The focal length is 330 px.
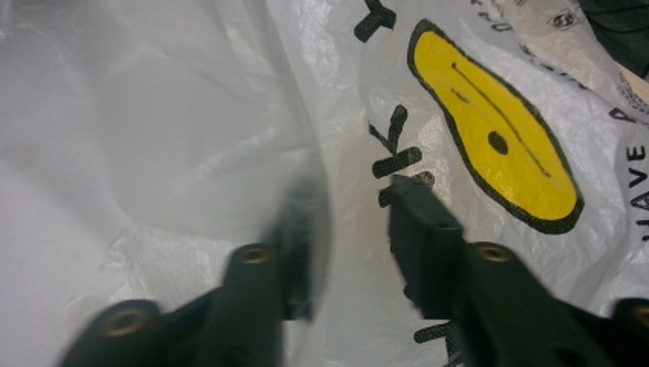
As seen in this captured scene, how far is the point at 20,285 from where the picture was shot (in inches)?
7.15
